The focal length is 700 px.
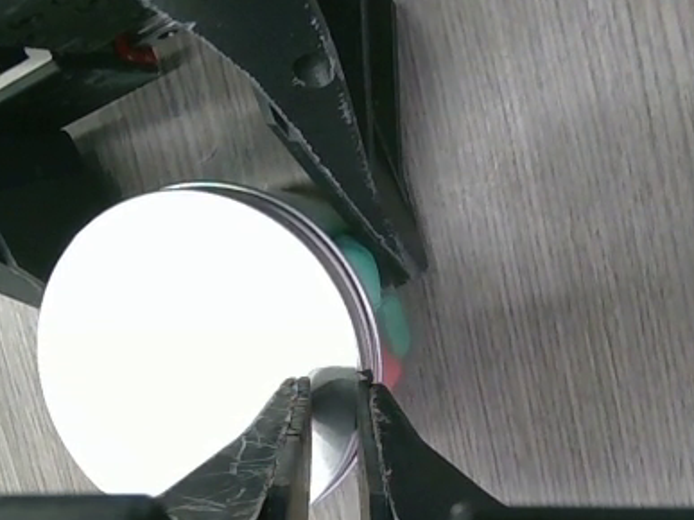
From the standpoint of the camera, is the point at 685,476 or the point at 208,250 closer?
the point at 208,250

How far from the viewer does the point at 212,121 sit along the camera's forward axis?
0.722 ft

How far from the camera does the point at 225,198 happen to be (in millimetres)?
153

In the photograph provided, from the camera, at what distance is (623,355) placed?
0.640 feet

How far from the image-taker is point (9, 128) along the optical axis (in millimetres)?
191

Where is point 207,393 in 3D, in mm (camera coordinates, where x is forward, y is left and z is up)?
(157, 32, -30)

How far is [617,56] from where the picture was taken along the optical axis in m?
0.189

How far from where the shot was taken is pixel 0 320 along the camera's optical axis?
24.9 centimetres

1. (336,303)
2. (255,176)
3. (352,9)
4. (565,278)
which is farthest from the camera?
(255,176)

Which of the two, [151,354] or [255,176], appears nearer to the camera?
[151,354]

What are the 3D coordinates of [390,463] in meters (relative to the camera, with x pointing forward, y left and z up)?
(0.096, -0.006, -0.028)

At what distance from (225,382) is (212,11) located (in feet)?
0.256

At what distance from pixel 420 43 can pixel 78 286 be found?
11.3 cm

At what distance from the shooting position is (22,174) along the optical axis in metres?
0.187

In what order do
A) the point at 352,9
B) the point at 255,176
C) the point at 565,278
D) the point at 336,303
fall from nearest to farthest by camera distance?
1. the point at 336,303
2. the point at 352,9
3. the point at 565,278
4. the point at 255,176

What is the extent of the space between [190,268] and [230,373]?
0.025m

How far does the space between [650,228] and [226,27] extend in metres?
0.127

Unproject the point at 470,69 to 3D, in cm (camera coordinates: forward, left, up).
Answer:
(19.9, -3.4, 5.3)

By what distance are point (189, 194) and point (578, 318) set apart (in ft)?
0.369

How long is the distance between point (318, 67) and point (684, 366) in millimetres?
130

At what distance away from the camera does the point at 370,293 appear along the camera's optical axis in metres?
0.173

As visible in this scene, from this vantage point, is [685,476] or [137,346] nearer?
[137,346]

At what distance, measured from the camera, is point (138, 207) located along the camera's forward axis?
158 mm
